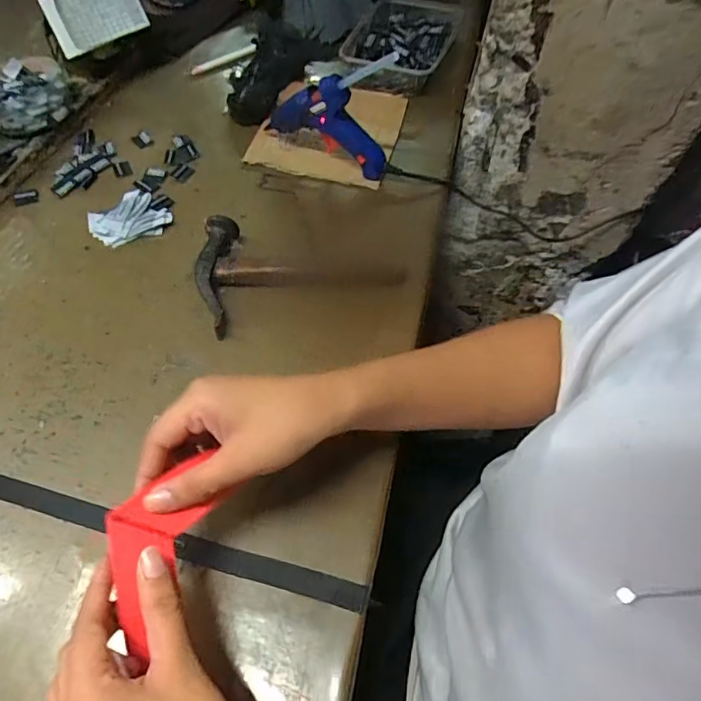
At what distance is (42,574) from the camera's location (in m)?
0.320

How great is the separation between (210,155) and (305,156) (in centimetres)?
10.9

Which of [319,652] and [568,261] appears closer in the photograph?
[319,652]

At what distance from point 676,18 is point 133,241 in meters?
0.499

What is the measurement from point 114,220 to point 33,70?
257 mm

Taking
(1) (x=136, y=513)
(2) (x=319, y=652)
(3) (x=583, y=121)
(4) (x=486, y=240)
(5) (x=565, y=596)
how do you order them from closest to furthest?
(5) (x=565, y=596), (1) (x=136, y=513), (2) (x=319, y=652), (3) (x=583, y=121), (4) (x=486, y=240)

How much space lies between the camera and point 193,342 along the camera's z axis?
1.416 ft

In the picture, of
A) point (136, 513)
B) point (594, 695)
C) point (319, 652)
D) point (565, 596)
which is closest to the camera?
point (594, 695)

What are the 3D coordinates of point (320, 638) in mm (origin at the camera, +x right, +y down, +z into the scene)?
(-22, 178, 317)

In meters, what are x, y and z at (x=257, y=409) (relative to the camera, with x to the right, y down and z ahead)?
(-0.054, 0.033, 0.279)

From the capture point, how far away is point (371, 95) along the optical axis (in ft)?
2.115

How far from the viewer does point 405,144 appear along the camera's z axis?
23.64 inches

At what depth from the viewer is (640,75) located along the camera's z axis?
0.477 meters

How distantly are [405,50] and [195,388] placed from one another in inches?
24.13

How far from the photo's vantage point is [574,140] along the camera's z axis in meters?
0.541

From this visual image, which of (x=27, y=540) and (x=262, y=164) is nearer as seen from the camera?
(x=27, y=540)

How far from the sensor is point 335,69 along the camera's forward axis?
2.340 feet

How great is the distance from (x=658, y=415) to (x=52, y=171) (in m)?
0.606

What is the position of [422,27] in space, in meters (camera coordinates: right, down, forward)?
(0.090, -0.436, 0.720)

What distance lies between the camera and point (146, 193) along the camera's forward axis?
52.3 centimetres

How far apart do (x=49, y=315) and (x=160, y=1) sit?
1.991 feet

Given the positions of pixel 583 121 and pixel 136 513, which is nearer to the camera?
pixel 136 513

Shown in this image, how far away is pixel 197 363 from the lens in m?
0.420
